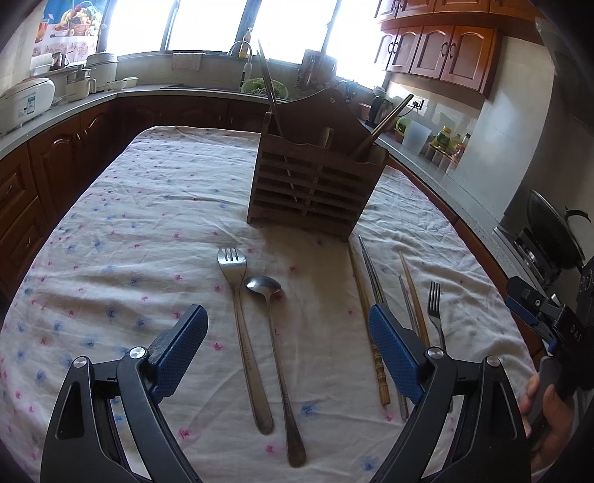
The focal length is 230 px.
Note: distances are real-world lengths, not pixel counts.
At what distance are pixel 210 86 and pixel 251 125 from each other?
0.646 m

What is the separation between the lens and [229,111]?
1.066 m

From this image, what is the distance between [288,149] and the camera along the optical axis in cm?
22.9

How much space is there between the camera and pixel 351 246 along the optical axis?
304 mm

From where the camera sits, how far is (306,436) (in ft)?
0.399

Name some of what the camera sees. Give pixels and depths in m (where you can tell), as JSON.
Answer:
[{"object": "fork", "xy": [240, 327], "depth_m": 0.180}, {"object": "slatted wooden utensil holder", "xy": [316, 186], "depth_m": 0.258}, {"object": "kitchen counter", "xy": [74, 108]}, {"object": "spoon", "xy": [275, 357], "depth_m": 0.168}, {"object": "rice cooker", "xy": [26, 100]}]

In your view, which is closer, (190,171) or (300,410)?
(300,410)

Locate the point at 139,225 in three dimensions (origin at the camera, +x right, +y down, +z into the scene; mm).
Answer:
(-175, -22, 233)

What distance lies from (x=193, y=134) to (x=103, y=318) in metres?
0.476

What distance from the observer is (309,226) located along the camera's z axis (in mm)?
297

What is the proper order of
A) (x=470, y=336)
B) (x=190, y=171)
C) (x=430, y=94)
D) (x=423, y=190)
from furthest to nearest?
(x=430, y=94) > (x=423, y=190) > (x=190, y=171) > (x=470, y=336)

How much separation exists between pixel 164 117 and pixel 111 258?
1.200m

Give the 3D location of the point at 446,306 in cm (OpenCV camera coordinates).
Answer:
(22.9, 8.9, 25.9)

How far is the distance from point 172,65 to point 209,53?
0.951ft

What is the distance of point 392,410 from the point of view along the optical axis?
14.4 centimetres

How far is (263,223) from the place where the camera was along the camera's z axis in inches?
11.54

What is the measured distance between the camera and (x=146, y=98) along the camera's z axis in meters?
0.902

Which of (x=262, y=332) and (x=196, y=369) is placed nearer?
(x=196, y=369)
